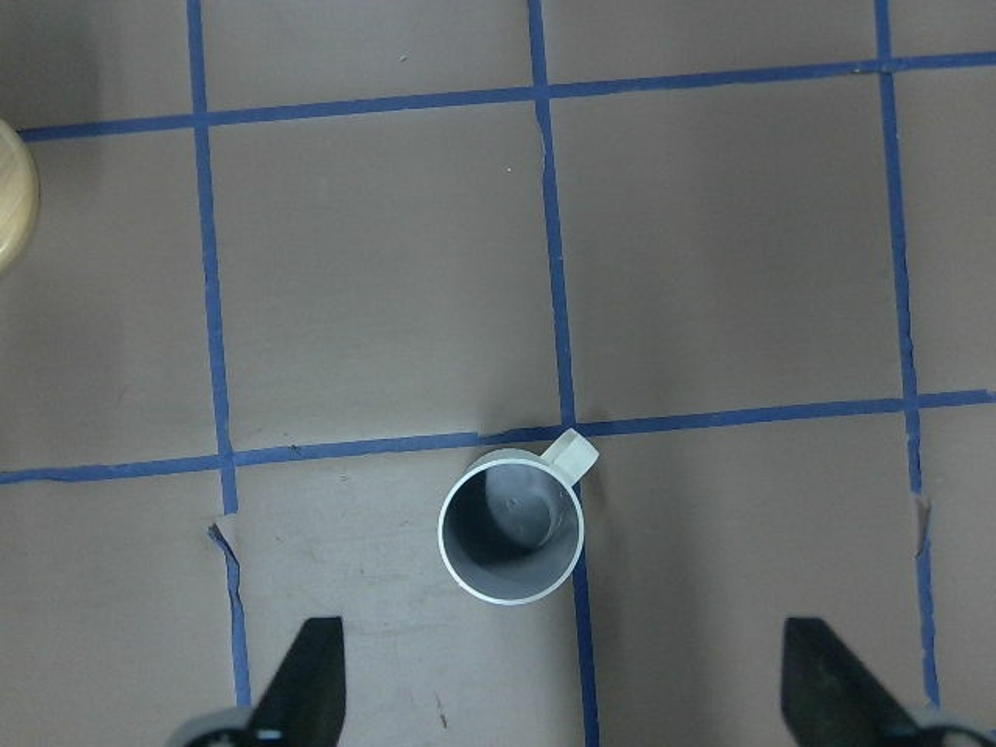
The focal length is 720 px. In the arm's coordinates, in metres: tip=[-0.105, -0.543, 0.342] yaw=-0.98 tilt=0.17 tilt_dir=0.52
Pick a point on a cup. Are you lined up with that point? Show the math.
Cup: at (509, 517)
Spot straight below the gripper: (520, 485)
Offset right in the picture ≈ -0.008 m
Offset up in the picture ≈ -0.021 m
Picture right, in the arm's axes = (cos(yaw), sin(yaw)) = (cos(-0.98), sin(-0.98)) = (0.557, -0.830)
Picture up, in the arm's axes = (-sin(yaw), cos(yaw)) = (0.830, 0.557)
Move = offset right × picture right + offset up × picture up = -0.008 × (0.557, -0.830) + (-0.021) × (0.830, 0.557) = (-0.022, -0.005) m
Target = tip + move = (-0.105, -0.543) + (-0.022, -0.005) = (-0.127, -0.548) m
Distance to move = √((-0.022)² + (-0.005)²) = 0.023 m
Lined up (within 0.02 m)? 0.023 ≥ 0.02, so no
